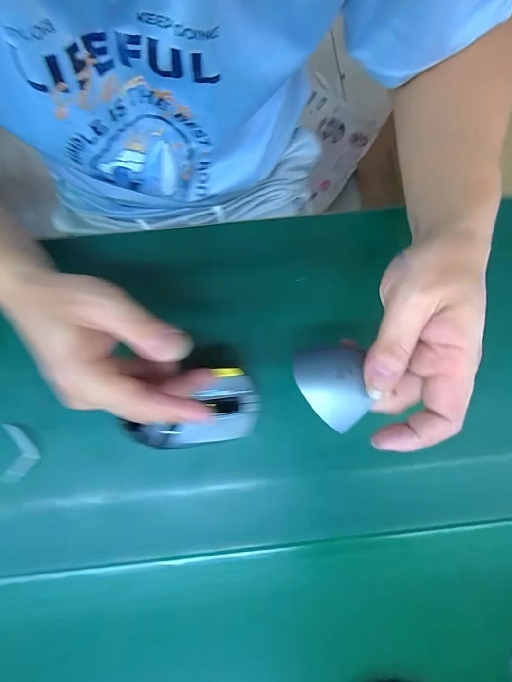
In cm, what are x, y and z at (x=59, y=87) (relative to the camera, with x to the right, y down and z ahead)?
(-13.9, -18.0, 22.6)

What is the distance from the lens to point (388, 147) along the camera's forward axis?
3.174ft

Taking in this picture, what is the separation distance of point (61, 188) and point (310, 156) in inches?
13.40

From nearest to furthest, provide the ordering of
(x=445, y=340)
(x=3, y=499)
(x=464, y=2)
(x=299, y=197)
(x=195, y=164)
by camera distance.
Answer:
(x=445, y=340) < (x=464, y=2) < (x=3, y=499) < (x=195, y=164) < (x=299, y=197)

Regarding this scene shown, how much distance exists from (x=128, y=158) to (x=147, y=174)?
2.7cm

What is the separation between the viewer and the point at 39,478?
30.4cm

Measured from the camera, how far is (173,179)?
34.6 cm

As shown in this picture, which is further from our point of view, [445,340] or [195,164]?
[195,164]

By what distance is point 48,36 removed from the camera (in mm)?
199

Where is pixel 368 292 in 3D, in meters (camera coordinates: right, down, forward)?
(0.118, -0.054, 0.374)

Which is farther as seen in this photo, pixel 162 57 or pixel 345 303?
pixel 345 303

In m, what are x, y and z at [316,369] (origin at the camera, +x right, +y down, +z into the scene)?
(0.039, 0.017, 0.232)

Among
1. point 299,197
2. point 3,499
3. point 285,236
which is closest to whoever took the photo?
point 3,499

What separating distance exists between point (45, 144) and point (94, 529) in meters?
0.345

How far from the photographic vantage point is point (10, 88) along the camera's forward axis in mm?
234

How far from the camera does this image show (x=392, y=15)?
24.7 centimetres

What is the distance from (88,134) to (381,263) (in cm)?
29.7

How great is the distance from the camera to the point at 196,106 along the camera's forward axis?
0.944 feet

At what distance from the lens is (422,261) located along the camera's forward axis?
0.218 meters

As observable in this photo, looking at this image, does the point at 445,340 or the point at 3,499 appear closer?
the point at 445,340

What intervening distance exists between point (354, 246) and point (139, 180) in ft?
0.763

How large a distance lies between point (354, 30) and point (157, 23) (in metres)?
0.151

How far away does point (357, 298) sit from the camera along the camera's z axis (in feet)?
1.244
